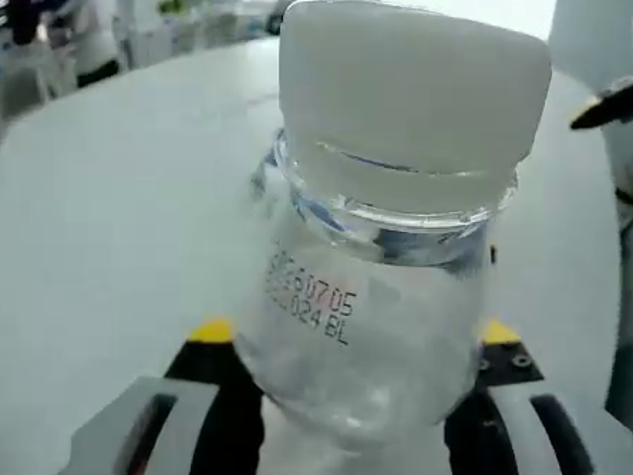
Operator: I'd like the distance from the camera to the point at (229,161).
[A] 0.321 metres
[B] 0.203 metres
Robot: A
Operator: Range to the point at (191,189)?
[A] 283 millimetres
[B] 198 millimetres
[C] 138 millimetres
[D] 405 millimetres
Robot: A
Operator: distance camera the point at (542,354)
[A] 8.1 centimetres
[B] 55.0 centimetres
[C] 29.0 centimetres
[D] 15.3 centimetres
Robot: D
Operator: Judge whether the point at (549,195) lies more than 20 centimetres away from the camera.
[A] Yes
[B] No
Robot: A
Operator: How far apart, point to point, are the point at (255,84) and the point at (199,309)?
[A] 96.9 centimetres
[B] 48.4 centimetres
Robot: B
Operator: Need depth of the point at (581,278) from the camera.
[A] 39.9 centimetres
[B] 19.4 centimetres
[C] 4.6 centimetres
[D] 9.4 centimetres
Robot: B
